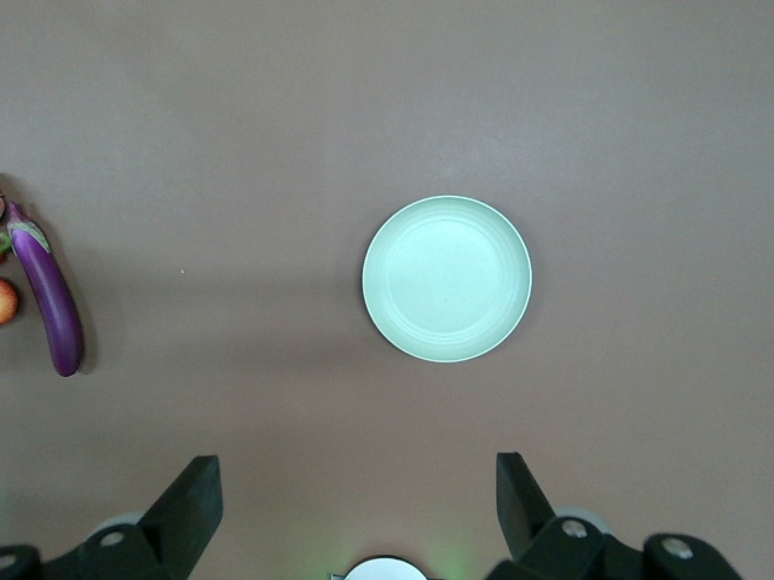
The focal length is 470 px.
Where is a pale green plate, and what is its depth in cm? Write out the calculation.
Pixel: (445, 279)
Opposite edges: (362, 279), (531, 279)
Size in the image = 531 − 362 = 169 px
Physical size ≈ 22.4 cm
Distance from the camera = focal length × physical size ÷ size in the image = 470 × 22.4 ÷ 169 = 62.3 cm
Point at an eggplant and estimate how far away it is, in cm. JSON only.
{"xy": [48, 297], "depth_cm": 63.1}
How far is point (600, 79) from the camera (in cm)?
58.7
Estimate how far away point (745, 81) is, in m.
0.579
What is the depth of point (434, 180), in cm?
62.0
